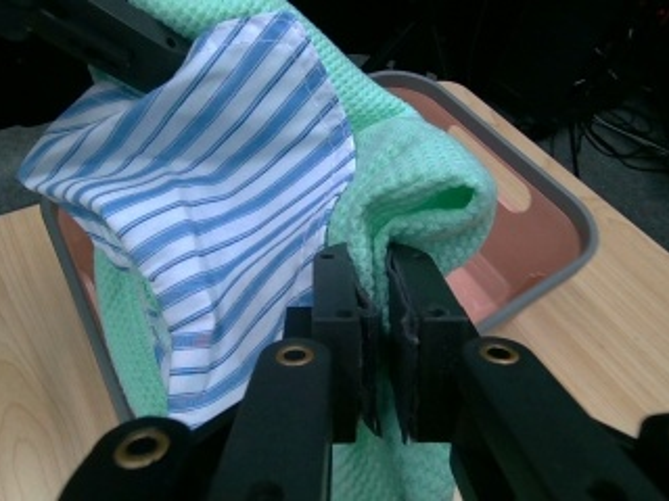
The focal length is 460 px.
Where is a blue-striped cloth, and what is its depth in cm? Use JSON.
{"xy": [195, 172], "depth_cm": 12.9}
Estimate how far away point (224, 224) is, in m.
0.12
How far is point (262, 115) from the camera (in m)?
0.12
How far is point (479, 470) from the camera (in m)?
0.07
